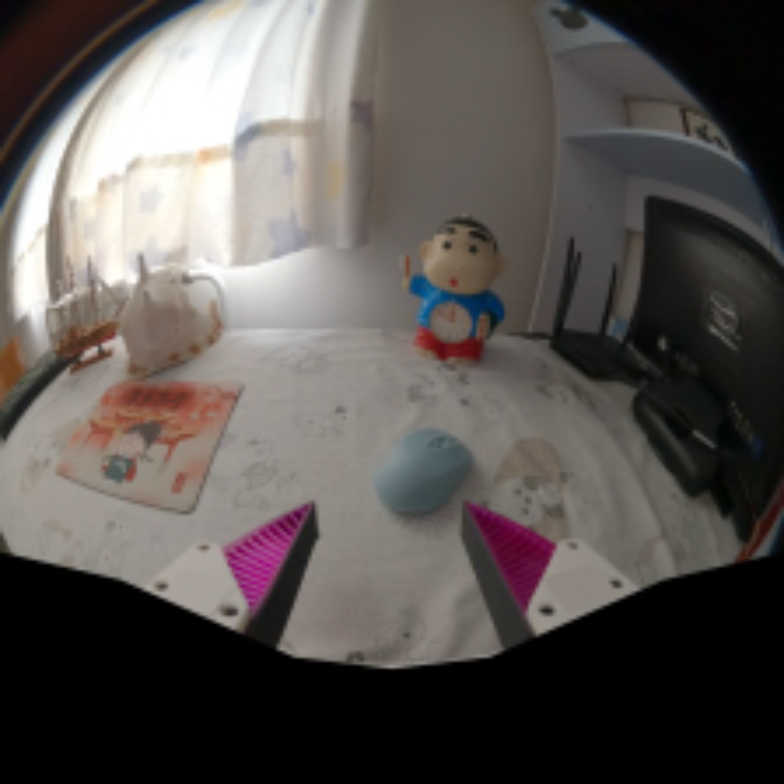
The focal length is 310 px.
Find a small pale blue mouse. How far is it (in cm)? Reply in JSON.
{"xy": [421, 470], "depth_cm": 23.1}
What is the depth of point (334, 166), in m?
0.51
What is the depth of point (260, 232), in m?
0.51
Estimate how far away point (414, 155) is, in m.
0.54
